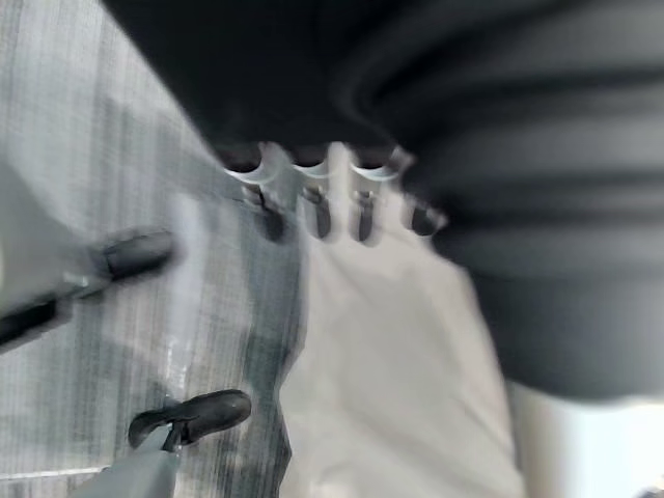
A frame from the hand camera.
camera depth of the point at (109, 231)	48.7 centimeters
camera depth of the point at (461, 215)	6.7 centimeters
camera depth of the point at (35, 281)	25.9 centimeters
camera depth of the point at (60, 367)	49.1 centimeters
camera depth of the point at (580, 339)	6.4 centimeters
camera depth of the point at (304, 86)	6.4 centimeters
